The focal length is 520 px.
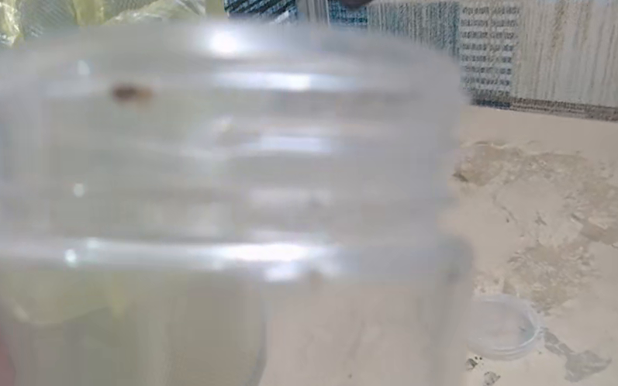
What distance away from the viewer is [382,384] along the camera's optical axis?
0.115m

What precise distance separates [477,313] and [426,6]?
0.453m

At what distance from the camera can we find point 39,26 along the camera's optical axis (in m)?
0.403

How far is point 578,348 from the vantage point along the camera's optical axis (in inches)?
15.41

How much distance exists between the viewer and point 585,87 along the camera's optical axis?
67.2 cm

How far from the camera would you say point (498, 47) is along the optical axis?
72.1cm

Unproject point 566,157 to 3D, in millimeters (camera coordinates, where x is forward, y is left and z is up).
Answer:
(554, -234, 25)

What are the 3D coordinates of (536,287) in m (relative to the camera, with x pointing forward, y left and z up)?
(0.438, -0.171, -0.072)

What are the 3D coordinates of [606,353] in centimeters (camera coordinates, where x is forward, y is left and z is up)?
(38.7, -19.7, -10.6)

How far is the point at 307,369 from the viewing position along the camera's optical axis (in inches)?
2.49

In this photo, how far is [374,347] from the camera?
0.353 ft

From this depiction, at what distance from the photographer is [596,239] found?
0.470 meters

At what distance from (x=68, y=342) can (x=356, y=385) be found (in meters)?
0.057

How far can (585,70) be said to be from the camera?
0.674 metres
